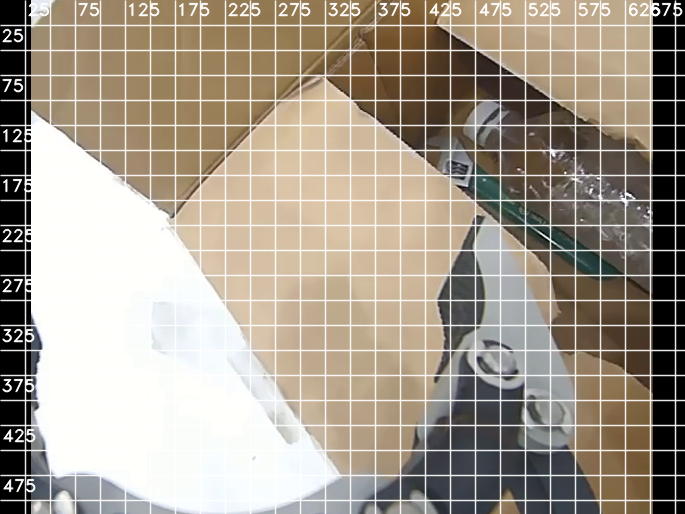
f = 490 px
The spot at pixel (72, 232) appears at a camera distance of 19 inches.
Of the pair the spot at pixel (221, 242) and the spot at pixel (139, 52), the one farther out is the spot at pixel (221, 242).
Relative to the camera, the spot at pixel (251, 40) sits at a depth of 10 inches.
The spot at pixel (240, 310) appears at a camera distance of 10 inches.
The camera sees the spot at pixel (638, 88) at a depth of 10 inches.
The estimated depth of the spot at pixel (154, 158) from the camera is 10 inches.
